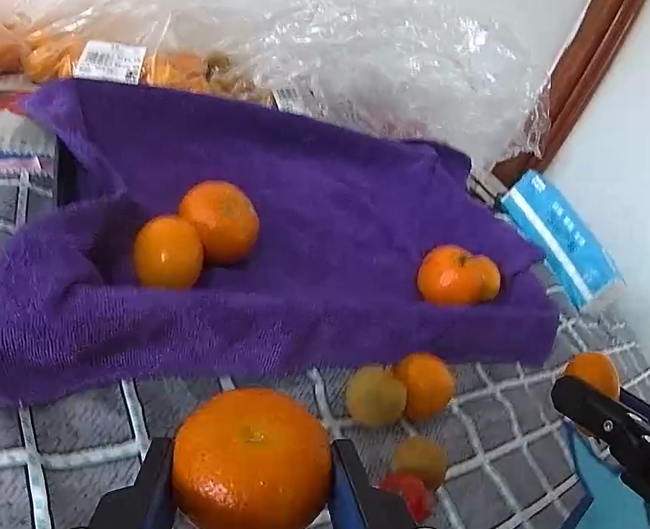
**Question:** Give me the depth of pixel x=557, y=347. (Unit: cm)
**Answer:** Roughly 34 centimeters.

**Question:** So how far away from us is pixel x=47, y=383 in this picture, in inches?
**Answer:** Roughly 5 inches.

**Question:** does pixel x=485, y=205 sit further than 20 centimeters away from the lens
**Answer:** Yes.

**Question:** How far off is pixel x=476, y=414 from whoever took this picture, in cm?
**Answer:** Roughly 25 centimeters.

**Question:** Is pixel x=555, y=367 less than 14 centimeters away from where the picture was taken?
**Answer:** No.

